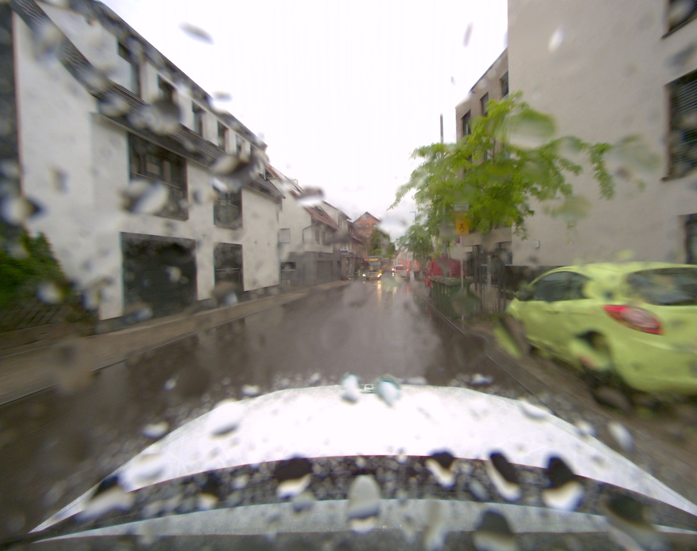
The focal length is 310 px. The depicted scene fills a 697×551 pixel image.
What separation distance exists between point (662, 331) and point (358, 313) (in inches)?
325

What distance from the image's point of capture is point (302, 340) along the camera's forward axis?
6800 millimetres

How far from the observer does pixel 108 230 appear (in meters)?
8.29

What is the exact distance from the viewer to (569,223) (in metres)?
8.33

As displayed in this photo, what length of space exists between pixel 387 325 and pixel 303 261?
19607 millimetres

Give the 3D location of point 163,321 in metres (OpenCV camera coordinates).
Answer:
(-5.66, 1.39, 9.98)

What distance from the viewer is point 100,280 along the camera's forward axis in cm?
809

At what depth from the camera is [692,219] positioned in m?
8.05

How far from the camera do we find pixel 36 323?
6.86m

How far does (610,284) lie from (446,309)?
6.48m

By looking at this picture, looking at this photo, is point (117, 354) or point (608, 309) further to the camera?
point (117, 354)

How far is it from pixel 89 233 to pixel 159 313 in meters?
3.38

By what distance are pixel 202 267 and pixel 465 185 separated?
9709mm

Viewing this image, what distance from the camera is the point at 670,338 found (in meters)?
2.76

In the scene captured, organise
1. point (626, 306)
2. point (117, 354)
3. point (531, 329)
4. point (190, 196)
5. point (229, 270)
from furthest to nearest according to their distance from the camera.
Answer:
point (229, 270) > point (190, 196) > point (117, 354) > point (531, 329) > point (626, 306)

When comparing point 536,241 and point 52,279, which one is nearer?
point 52,279

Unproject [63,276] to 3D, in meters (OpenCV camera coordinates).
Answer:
(-6.49, 0.01, 7.52)

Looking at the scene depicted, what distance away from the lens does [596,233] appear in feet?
30.6

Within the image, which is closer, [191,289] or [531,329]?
[531,329]

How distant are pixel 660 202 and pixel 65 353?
13.9 m

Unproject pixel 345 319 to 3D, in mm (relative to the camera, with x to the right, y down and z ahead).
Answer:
(-60, 1280, 9167)

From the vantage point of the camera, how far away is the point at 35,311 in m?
6.81

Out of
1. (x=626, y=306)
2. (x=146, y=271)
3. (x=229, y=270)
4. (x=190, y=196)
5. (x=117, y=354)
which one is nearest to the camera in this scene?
(x=626, y=306)
